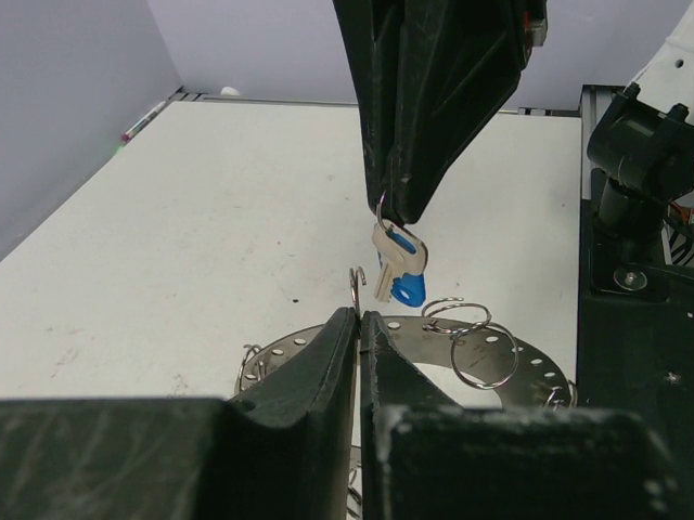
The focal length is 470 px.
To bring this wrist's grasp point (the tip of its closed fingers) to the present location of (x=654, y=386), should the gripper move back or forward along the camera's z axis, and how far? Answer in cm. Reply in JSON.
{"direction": "forward", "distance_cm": 22.2}

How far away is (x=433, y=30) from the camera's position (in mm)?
147

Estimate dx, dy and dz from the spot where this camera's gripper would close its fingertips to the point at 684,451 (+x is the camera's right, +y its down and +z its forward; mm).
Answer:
(251, 126, 184)

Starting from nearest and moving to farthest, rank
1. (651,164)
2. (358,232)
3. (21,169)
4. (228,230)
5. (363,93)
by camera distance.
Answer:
1. (363,93)
2. (651,164)
3. (358,232)
4. (228,230)
5. (21,169)

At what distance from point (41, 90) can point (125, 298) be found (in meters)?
0.375

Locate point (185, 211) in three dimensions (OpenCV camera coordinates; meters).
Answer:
(-0.217, -0.065, 0.649)

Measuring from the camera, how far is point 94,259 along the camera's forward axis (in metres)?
0.610

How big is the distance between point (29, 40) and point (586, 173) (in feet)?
2.533

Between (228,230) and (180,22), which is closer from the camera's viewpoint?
(228,230)

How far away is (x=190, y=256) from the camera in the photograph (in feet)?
1.916

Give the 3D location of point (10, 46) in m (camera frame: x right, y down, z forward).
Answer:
(-0.449, -0.286, 0.654)

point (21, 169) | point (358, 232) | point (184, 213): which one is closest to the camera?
point (358, 232)

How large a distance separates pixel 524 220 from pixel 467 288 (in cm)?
12.3

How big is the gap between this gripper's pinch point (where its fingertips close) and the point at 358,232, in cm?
41.8

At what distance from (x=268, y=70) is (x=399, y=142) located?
0.782 meters

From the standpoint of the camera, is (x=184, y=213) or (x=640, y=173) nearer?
(x=640, y=173)

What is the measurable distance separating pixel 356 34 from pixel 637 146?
0.336 meters

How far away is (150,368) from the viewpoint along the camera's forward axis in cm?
47.6

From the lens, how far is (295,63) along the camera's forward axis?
0.837 m

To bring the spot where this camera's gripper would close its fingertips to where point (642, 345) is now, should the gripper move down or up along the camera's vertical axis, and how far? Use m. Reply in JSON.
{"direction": "down", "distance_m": 0.057}

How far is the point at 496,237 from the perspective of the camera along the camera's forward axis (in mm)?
520

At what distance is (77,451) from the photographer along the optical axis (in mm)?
33

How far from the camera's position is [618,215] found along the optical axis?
45.6cm

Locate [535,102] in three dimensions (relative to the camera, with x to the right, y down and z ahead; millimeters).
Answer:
(305, -255, 742)

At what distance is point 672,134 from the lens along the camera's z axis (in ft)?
1.203

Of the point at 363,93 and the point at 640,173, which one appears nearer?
the point at 363,93

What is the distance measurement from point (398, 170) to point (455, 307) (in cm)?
32.2
